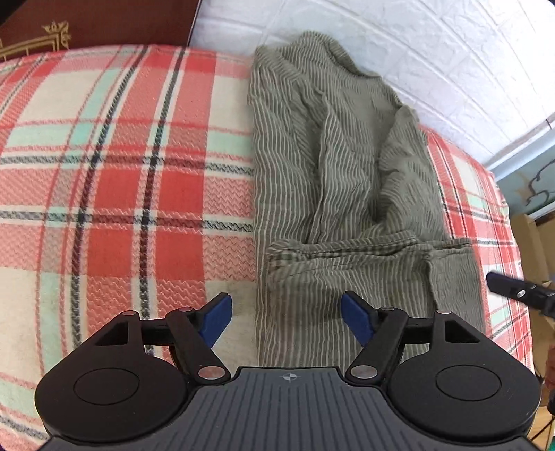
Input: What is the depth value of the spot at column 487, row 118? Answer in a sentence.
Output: The spot at column 487, row 118 appears at a camera distance of 41.0 cm.
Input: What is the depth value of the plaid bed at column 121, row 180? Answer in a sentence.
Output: The plaid bed at column 121, row 180 appears at a camera distance of 15.4 cm.
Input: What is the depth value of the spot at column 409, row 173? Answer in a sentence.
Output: The spot at column 409, row 173 appears at a camera distance of 22.6 cm.
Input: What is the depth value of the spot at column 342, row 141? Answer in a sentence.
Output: The spot at column 342, row 141 appears at a camera distance of 21.9 cm.
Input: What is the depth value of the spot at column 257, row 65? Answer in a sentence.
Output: The spot at column 257, row 65 appears at a camera distance of 22.4 cm.
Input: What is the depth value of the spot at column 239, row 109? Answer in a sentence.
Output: The spot at column 239, row 109 appears at a camera distance of 22.1 cm.
